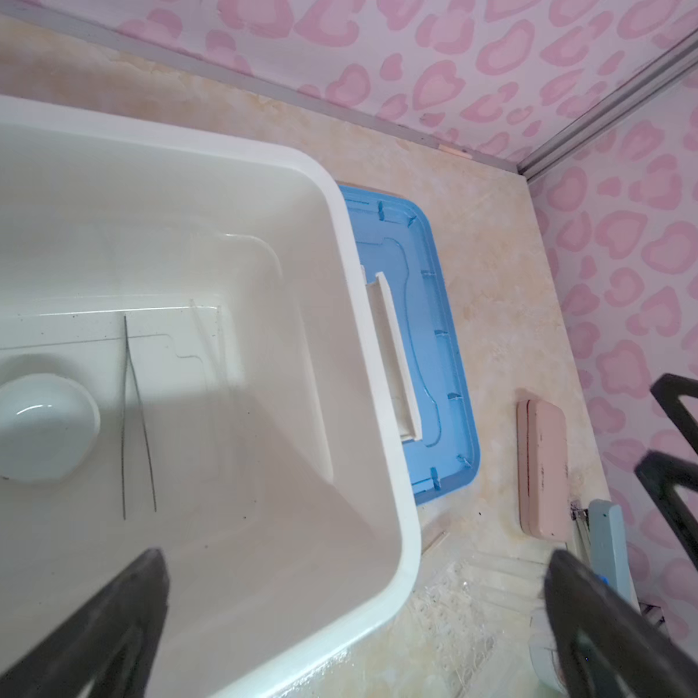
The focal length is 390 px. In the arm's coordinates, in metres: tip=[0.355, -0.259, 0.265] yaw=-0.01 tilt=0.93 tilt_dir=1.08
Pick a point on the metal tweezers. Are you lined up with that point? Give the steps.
Metal tweezers: at (128, 362)
Spot straight below the gripper: (171, 518)
Offset right in the picture: about -0.045 m
Offset up in the picture: about 0.108 m
Picture right, in the arm's axes = (cos(yaw), sin(yaw)) = (cos(-0.01), sin(-0.01)) = (1.000, -0.010)
Picture up, in the arm's axes = (-sin(yaw), cos(yaw)) = (0.010, 1.000)
Move = offset right * picture right + offset up * picture up = -0.045 * (1.000, -0.010) + 0.108 * (0.010, 1.000) = (-0.044, 0.108) m
Target = tip + move = (0.355, -0.259) + (-0.044, 0.108) = (0.311, -0.151) m
Distance to move = sqrt((-0.044)^2 + 0.108^2) = 0.117 m
Lined up (within 0.02 m)? 0.117 >= 0.02, so no
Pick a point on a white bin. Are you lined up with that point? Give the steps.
White bin: at (8, 221)
Spot straight below the gripper: (171, 518)
Offset right in the picture: about -0.111 m
Offset up in the picture: about 0.140 m
Picture right, in the arm's axes = (cos(yaw), sin(yaw)) = (cos(-0.01), sin(-0.01)) = (1.000, -0.010)
Picture up, in the arm's axes = (-sin(yaw), cos(yaw)) = (0.010, 1.000)
Move = offset right * picture right + offset up * picture up = -0.111 * (1.000, -0.010) + 0.140 * (0.010, 1.000) = (-0.110, 0.141) m
Target = tip + move = (0.355, -0.259) + (-0.110, 0.141) = (0.245, -0.118) m
Distance to move = sqrt((-0.110)^2 + 0.141^2) = 0.179 m
Lined up (within 0.02 m)? 0.179 >= 0.02, so no
